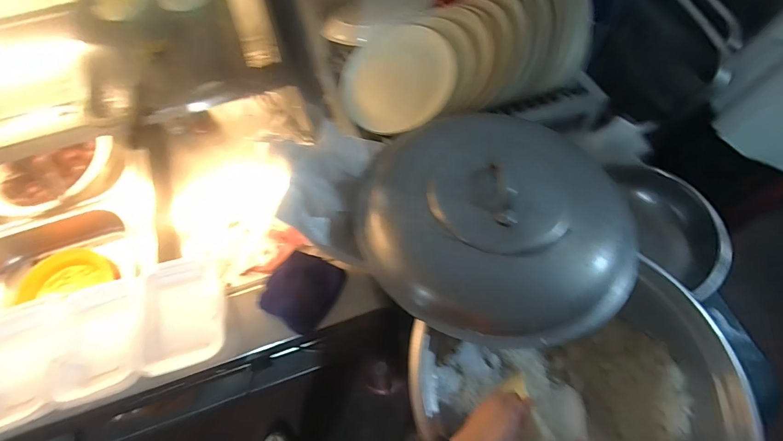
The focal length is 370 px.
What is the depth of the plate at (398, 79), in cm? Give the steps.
Endpoints: (339, 81), (457, 81)
Physical span: about 23.0 cm
Span in the image = 457 - 339 = 118 px
Distance from the camera = focal length * physical span / span in the image = 370 * 23.0 / 118 = 72.1 cm
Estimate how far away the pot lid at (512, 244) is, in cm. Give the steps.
Endpoints: (354, 230), (637, 230)
Physical span: about 42.4 cm
Span in the image = 637 - 354 = 283 px
Distance from the camera = focal length * physical span / span in the image = 370 * 42.4 / 283 = 55.4 cm
